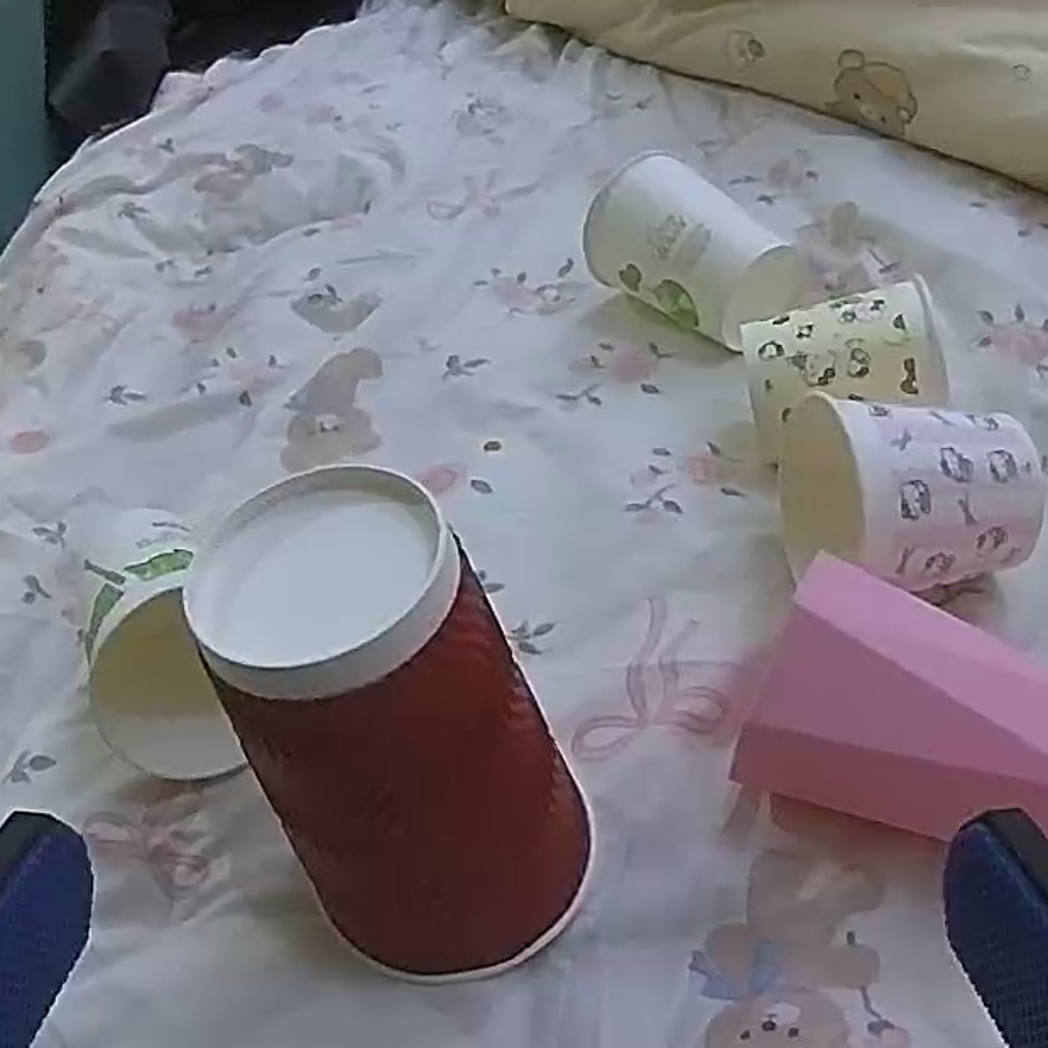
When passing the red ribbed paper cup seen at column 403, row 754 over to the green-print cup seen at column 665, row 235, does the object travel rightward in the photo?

Yes

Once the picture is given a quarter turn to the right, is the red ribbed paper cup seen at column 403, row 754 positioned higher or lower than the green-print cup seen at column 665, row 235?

Higher

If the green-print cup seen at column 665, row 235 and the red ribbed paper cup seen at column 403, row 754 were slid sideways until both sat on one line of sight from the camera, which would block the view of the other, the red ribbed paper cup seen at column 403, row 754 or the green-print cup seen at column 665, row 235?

The red ribbed paper cup

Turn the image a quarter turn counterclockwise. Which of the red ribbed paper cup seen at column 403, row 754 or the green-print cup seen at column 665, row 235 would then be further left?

The green-print cup

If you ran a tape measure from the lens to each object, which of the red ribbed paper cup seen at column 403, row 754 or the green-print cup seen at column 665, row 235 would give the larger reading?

The green-print cup

